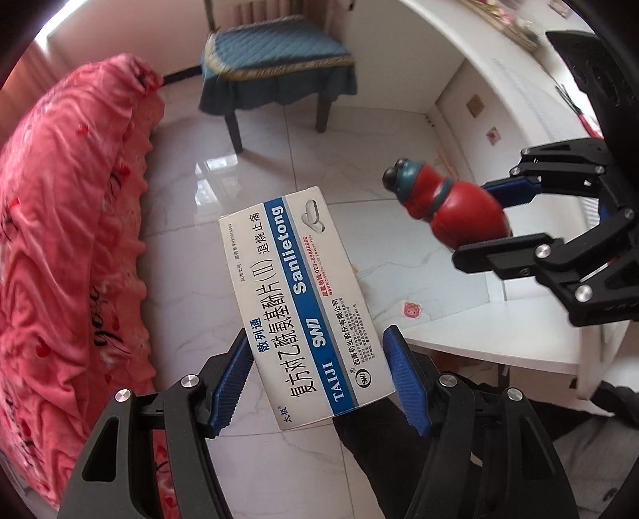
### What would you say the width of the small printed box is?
I'd say 5.2 centimeters.

